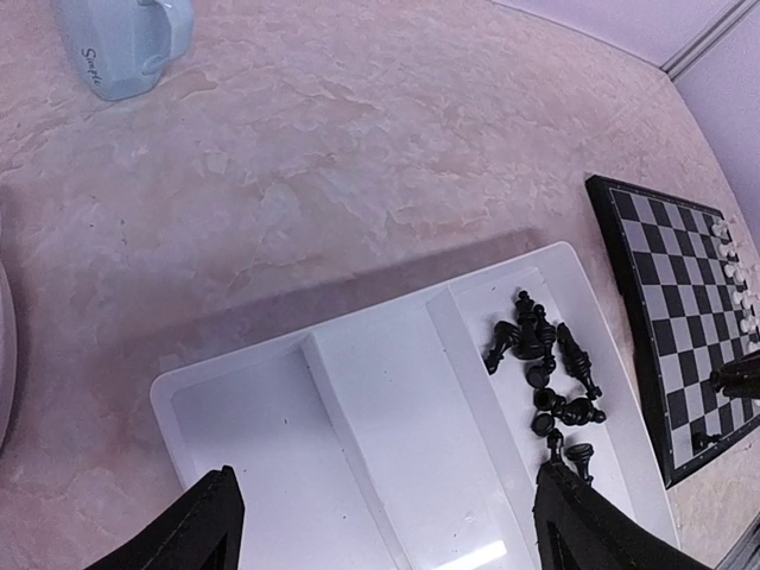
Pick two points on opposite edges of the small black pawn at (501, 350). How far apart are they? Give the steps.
Real span ≈ 3.2 cm
Edge pixels: (495, 372), (509, 323)
Apparent span = sqrt((509 - 495)^2 + (372 - 323)^2) = 51 px
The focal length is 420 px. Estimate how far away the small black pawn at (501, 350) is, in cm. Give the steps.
Depth = focal length * real span / apparent span = 420 * 3.2 / 51 = 26.4 cm
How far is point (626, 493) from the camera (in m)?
0.257
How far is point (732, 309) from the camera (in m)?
0.363
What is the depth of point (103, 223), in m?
0.209
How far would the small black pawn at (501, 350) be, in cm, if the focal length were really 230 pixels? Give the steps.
Depth = focal length * real span / apparent span = 230 * 3.2 / 51 = 14.4 cm
